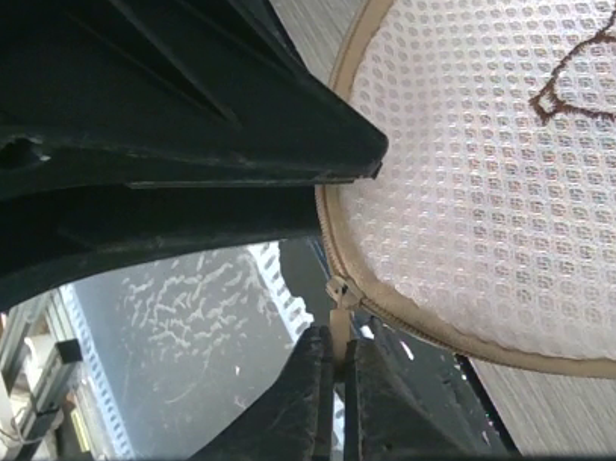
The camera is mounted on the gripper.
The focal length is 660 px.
Relative to the spot at pixel x=519, y=201, how far back does the spot at pixel x=209, y=328 sit? [m]
0.410 metres
Which is nearer in depth, the spot at pixel x=595, y=221 or the spot at pixel x=0, y=120?
the spot at pixel x=0, y=120
Based on this photo, what's the distance between the spot at pixel x=0, y=120 and the spot at pixel x=595, y=221? [m]
0.120 metres
what is distance of the spot at pixel x=444, y=145 to the camera
[m]
0.162 metres
Estimate how far from the lens the spot at pixel x=120, y=126 is. [m]
0.131 metres
How far is the spot at pixel x=9, y=292 from where the picture was taken? [m]
0.155 metres
